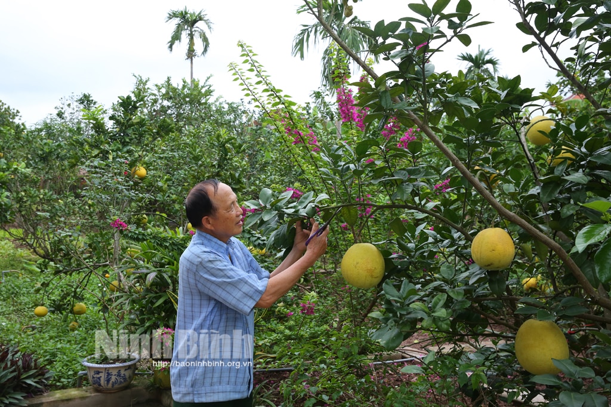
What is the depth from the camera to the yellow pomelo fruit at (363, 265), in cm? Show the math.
Edges: (362, 243), (362, 288)
Real size across the line of sight ≈ 13.9 cm
Apparent size = 288 − 243 = 45 px
Focal length ≈ 490 px
Depth = focal length × real size / apparent size = 490 × 13.9 / 45 = 151.4 cm
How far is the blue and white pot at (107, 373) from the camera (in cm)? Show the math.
Edges: (81, 361), (139, 359)
Real size across the line of sight ≈ 37.8 cm
Apparent size = √((139 − 81)² + (361 − 359)²) = 58 px
Depth = focal length × real size / apparent size = 490 × 37.8 / 58 = 319.3 cm
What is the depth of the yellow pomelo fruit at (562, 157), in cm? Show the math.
Edges: (550, 164), (570, 148)
Real size across the line of sight ≈ 8.5 cm
Apparent size = √((570 − 550)² + (164 − 148)²) = 26 px
Depth = focal length × real size / apparent size = 490 × 8.5 / 26 = 160.2 cm
